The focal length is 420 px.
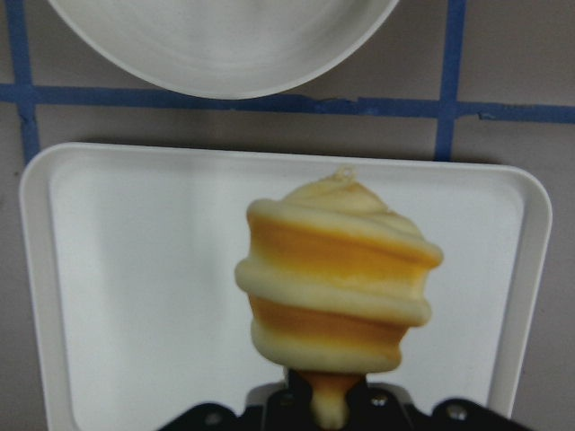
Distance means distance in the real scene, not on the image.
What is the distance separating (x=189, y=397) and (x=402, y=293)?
0.218m

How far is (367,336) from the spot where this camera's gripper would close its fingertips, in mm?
50

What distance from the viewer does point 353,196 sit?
0.124 m

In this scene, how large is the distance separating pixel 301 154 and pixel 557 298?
0.629ft

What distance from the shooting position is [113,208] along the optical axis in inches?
9.85

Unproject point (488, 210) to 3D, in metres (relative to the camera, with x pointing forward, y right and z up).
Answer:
(0.253, 0.120, 0.003)

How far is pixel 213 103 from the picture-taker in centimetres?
23.8

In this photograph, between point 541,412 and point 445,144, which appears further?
point 541,412

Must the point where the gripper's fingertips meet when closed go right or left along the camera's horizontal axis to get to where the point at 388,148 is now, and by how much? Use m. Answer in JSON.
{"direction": "right", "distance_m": 0.046}

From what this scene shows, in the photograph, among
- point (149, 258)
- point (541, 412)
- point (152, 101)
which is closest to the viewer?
point (152, 101)

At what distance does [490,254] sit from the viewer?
0.260 m

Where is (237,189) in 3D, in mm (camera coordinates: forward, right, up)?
(248, -31, 15)

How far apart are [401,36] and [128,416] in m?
0.299

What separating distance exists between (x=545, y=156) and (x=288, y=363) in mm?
213

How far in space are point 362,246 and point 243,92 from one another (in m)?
0.123

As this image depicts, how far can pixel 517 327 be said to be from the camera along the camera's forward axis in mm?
268

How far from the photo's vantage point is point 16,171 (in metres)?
0.246

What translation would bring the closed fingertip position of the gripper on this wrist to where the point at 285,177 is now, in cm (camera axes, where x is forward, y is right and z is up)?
(8.6, -1.4, 8.0)

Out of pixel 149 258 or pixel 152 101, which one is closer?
pixel 152 101

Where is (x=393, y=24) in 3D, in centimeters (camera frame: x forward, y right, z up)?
(22.7, 5.6, 10.4)

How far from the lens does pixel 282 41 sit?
224 millimetres

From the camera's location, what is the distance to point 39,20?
0.737ft

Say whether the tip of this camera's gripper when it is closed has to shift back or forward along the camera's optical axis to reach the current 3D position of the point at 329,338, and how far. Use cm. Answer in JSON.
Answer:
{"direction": "back", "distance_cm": 4.4}

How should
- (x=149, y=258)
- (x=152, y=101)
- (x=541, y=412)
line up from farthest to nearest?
(x=541, y=412), (x=149, y=258), (x=152, y=101)

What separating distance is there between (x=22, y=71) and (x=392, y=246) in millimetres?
229

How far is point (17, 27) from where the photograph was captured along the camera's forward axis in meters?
0.225

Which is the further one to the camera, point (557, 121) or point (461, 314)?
point (461, 314)
